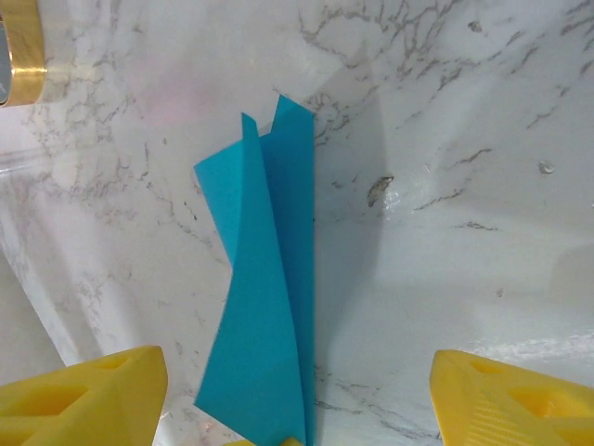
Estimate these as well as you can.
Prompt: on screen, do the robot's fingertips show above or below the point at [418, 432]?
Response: above

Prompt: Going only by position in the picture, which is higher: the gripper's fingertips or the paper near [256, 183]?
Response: the paper near [256, 183]

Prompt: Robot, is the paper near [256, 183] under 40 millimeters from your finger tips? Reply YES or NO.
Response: NO

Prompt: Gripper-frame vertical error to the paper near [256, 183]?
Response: up: 28 millimeters

